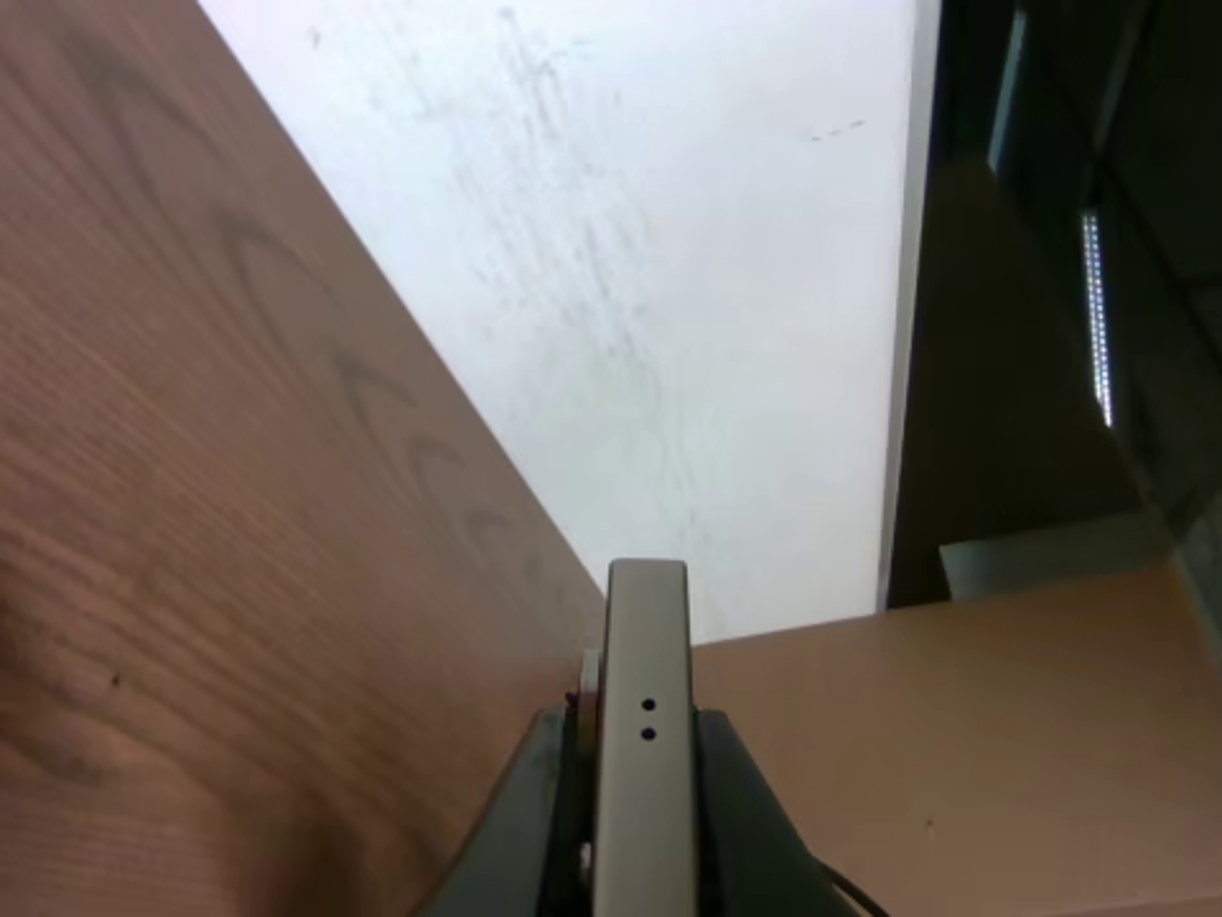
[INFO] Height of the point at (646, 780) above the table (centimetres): 21
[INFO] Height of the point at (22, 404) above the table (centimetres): 0
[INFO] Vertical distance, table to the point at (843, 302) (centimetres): 31
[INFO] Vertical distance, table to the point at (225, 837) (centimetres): 0
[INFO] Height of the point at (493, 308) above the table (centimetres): 6
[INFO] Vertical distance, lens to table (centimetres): 23
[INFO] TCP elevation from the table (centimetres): 21
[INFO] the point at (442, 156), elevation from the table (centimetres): 8
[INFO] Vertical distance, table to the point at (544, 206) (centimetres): 12
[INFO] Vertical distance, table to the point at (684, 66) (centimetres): 22
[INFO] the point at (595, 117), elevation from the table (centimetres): 17
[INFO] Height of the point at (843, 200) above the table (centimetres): 31
